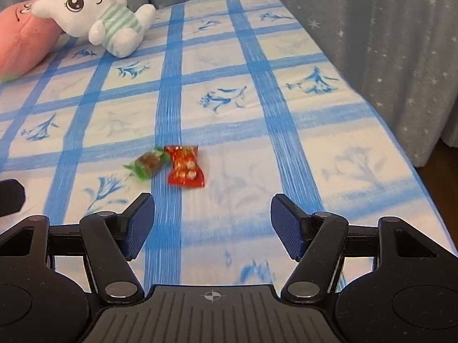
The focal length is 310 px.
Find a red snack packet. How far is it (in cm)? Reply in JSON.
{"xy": [186, 172], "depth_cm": 27.3}
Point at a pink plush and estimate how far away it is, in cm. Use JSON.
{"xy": [19, 41], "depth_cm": 45.3}
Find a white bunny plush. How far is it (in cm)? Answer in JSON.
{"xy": [86, 7], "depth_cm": 42.5}
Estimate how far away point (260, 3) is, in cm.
58.7
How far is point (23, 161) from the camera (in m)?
0.334
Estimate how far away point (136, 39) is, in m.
0.449
